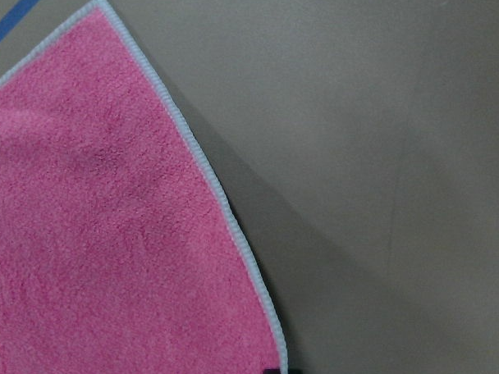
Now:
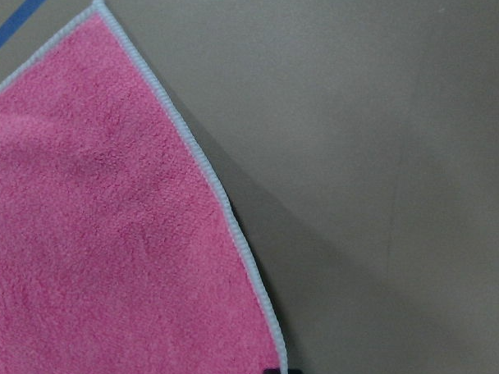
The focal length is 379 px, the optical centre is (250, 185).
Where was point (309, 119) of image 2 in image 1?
[310, 113]
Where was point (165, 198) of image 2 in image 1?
[164, 195]
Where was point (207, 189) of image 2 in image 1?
[204, 186]
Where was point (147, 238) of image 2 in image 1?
[146, 234]
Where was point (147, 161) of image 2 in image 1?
[147, 157]
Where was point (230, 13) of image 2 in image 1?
[231, 7]
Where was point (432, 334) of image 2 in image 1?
[433, 329]
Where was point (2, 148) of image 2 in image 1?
[1, 142]
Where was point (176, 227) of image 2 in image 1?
[174, 224]
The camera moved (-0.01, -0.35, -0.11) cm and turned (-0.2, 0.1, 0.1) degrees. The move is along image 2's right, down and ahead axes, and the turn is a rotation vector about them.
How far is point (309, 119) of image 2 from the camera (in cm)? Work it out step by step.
Same point in image 1: (310, 113)
Lens distortion: small
Corrected for the turn = (310, 113) rotated by (0.2, -0.1, -0.1) degrees = (309, 112)
Shift in y = 112 - 119 = -7 px, too small to triangulate
Depth by eye ≈ 19.3 cm
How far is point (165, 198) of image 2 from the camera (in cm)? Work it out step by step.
Same point in image 1: (164, 195)
Lens distortion: small
Corrected for the turn = (164, 195) rotated by (0.2, -0.1, -0.1) degrees = (163, 194)
Shift in y = 194 - 198 = -4 px, too small to triangulate
Depth by eye ≈ 20.5 cm
